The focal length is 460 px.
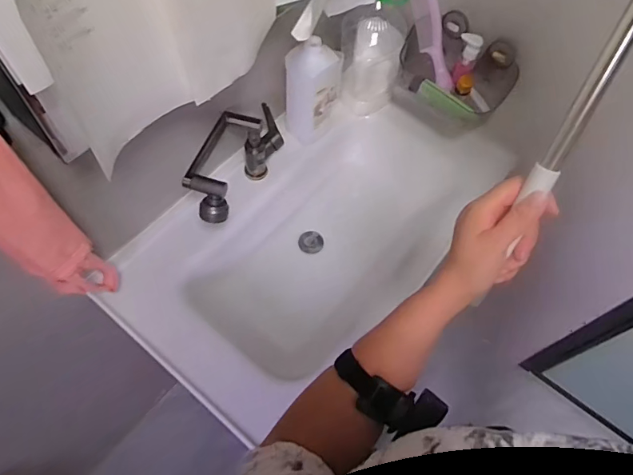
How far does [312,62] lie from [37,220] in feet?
1.78

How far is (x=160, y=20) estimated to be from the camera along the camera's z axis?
499 mm

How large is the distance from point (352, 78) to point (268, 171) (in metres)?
0.29

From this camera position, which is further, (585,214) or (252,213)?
(585,214)

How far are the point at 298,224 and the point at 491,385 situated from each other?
102.0cm

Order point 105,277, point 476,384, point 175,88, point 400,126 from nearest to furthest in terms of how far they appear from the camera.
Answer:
point 175,88, point 105,277, point 400,126, point 476,384

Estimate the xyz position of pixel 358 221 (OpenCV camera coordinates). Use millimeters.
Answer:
(98, -38, 1069)

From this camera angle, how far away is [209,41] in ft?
1.82

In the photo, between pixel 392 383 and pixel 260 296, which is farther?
pixel 260 296

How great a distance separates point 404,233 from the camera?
106.5 centimetres

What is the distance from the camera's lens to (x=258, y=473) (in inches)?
15.57

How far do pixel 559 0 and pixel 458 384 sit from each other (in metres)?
1.25

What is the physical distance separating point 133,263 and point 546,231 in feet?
4.12

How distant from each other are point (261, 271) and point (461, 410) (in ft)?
3.43

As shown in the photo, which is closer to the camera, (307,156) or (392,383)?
(392,383)

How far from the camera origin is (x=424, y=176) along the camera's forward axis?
1065 millimetres

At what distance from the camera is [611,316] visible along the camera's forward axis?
1.43 meters

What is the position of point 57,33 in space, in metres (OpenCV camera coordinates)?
(-0.231, -0.181, 0.410)

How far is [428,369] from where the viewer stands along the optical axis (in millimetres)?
1606

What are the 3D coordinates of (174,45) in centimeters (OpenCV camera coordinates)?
(-16.2, -21.9, 52.5)

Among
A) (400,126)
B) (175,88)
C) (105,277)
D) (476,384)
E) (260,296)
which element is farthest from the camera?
(476,384)

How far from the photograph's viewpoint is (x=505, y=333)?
1.58m

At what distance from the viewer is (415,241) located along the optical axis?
1.06 meters
